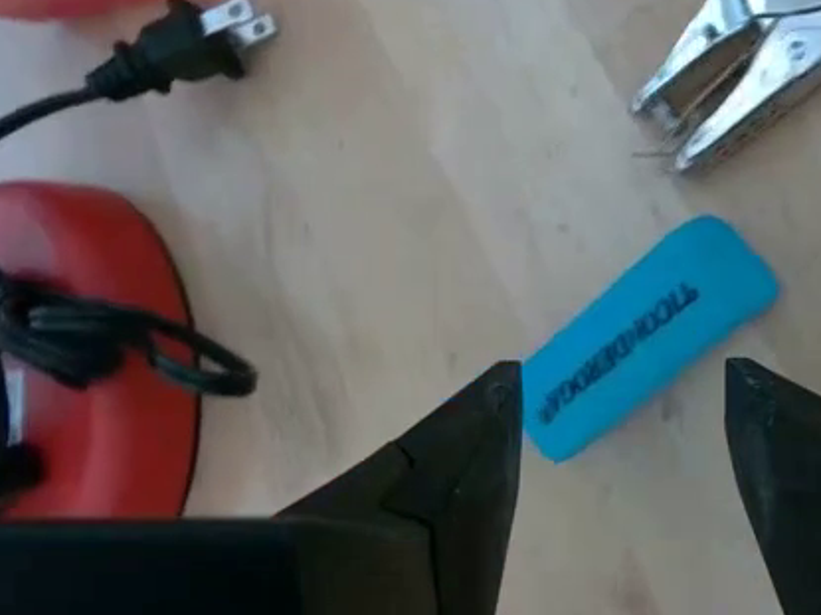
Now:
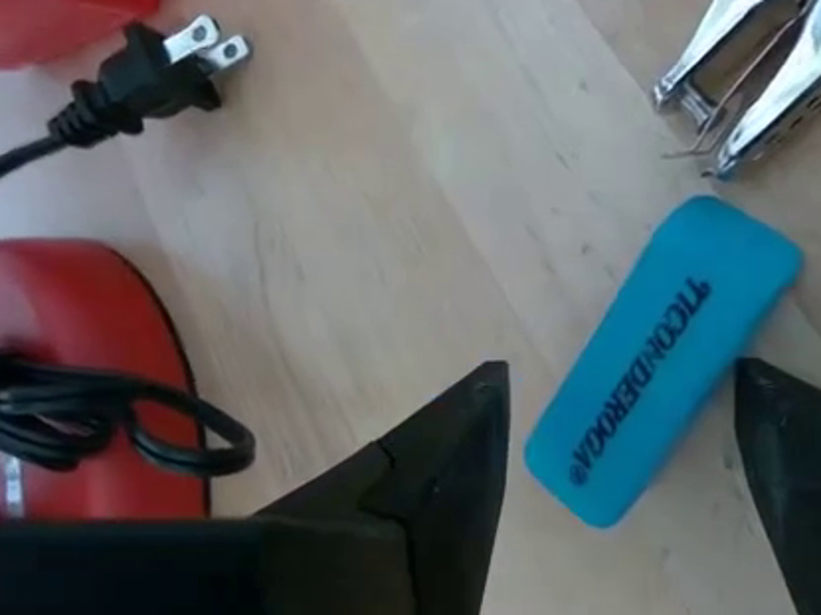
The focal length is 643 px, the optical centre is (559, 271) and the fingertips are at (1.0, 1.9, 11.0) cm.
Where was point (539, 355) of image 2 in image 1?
[517, 318]
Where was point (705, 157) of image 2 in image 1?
[667, 158]
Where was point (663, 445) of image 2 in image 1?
[628, 403]
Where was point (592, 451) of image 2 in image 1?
[563, 399]
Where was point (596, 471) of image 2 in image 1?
[563, 415]
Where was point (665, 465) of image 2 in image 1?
[627, 418]
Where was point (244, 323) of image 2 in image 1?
[247, 273]
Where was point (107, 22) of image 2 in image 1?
out of view
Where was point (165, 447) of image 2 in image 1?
[180, 366]
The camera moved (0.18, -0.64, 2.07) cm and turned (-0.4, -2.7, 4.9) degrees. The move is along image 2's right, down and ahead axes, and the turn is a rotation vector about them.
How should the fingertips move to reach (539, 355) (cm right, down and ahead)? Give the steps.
Same point in image 1: (517, 318)
Lens distortion: small
Corrected for the turn = (517, 318) rotated by (0.4, 2.7, -4.9) degrees = (551, 316)
Disparity in y = 316 - 355 = -39 px
Pixels from centre = 316 - 271 = 45 px
Depth = (focal length * move down - pixels from centre * move ahead) / disparity = (643 * (-0.64) - 45 * 2.07) / (-39) = (-411.52 - 93.15) / (-39) = -504.67 / (-39) = 12.9 cm
Right of the camera = (x - centre x) * depth / focal length = (539 - 559) * 12.9 / 643 = -0.4 cm
Down from the camera = (y - centre y) * depth / focal length = (355 - 271) * 12.9 / 643 = 1.7 cm
From the fingertips = (right, down, depth) - fingertips = (-0.4, 1.7, 12.9) - (1.0, 1.9, 11.0) = (-1.4, -0.2, 1.9) cm
Would closing now pinch that exact spot? no
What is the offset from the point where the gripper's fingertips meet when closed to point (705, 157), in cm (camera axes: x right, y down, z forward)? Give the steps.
Same point in image 1: (667, 158)
Lens distortion: small, but the parallax is too slight for a reliable depth
Estimated depth ≈ 10.6 cm
Right of the camera = (x - centre x) * depth / focal length = (705 - 559) * 10.6 / 643 = 2.4 cm
Down from the camera = (y - centre y) * depth / focal length = (157 - 271) * 10.6 / 643 = -1.9 cm
From the fingertips = (right, down, depth) - fingertips = (2.4, -1.9, 10.6) - (1.0, 1.9, 11.0) = (1.4, -3.8, -0.4) cm
Would closing now pinch that exact spot? no
